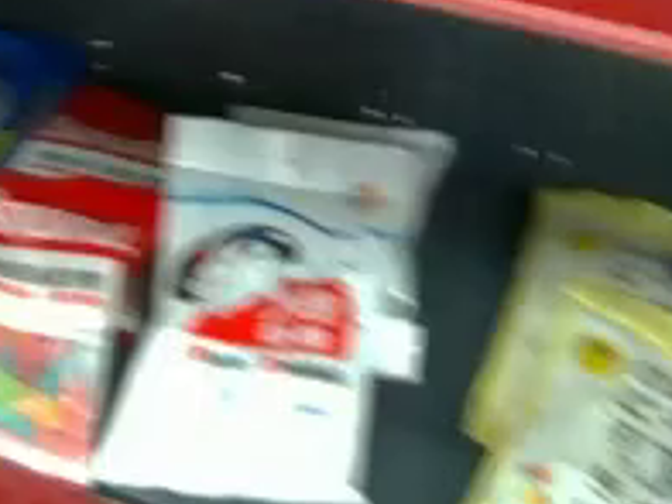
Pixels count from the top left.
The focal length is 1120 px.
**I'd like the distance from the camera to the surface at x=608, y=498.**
Around 0.601 m.

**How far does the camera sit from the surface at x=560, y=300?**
Looks like 0.675 m.

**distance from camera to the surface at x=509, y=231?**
That's 0.724 m.

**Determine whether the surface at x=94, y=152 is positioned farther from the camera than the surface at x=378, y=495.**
yes

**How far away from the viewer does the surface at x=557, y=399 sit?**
About 0.632 m from the camera.

